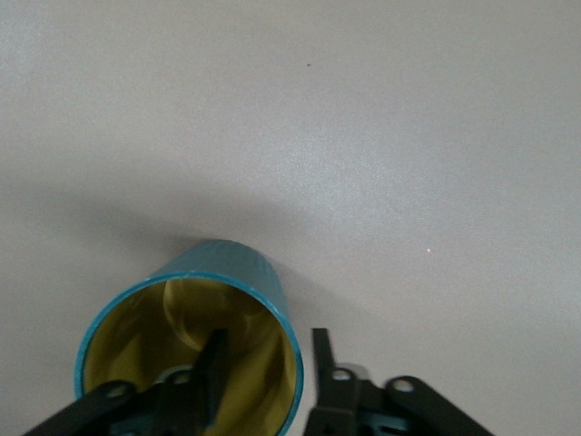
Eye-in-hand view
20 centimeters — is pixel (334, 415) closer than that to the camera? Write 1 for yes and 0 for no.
1

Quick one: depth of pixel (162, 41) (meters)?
0.203 meters

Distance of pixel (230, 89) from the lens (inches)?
8.2 inches

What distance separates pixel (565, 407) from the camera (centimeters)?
23.9 centimeters

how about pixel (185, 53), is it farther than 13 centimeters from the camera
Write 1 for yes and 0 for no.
1

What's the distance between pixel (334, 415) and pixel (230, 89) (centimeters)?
18.0 centimeters

